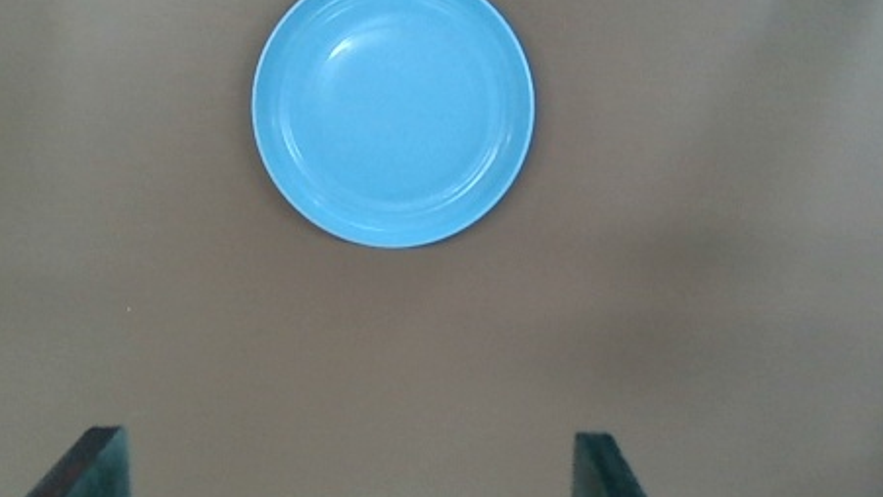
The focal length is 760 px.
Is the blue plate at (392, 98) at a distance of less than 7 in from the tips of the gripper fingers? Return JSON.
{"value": false}
